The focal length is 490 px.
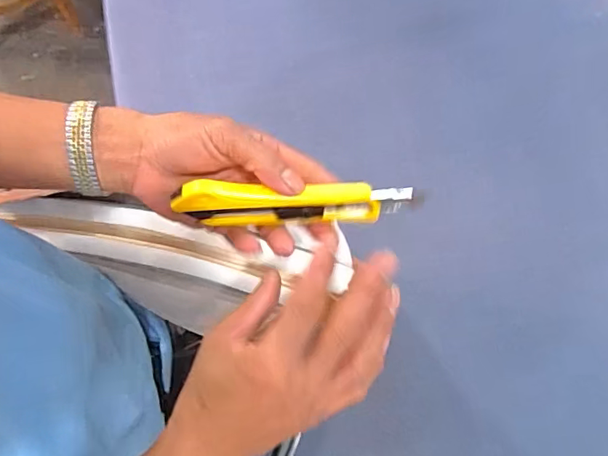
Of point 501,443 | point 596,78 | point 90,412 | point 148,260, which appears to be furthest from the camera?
point 596,78

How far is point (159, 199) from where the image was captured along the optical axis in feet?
1.119

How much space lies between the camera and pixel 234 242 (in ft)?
1.414

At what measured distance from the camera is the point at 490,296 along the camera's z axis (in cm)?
60.8

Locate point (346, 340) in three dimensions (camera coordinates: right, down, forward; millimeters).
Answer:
(24, 64, 273)

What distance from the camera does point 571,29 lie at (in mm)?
734

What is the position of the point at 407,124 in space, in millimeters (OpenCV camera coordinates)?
(144, -141, 690)

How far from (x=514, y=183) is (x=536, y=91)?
14.5 cm

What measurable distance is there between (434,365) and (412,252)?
0.142 metres

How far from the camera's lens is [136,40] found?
2.577ft

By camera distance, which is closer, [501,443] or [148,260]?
[148,260]

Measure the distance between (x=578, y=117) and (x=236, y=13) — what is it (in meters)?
0.533

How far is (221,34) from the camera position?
782 millimetres

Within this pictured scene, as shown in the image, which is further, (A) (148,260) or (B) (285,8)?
(B) (285,8)

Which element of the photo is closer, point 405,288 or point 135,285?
point 135,285

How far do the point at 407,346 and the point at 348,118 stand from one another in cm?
33.1

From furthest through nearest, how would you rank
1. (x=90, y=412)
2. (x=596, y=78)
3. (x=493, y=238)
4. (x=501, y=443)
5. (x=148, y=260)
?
1. (x=596, y=78)
2. (x=493, y=238)
3. (x=501, y=443)
4. (x=148, y=260)
5. (x=90, y=412)

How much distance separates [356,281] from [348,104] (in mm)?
485

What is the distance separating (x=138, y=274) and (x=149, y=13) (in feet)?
1.728

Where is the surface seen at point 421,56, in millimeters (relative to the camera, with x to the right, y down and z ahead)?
(169, -245, 722)

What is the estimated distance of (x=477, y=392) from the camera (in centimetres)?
57.6

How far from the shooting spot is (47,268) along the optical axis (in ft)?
1.093

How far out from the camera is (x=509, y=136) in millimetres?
706
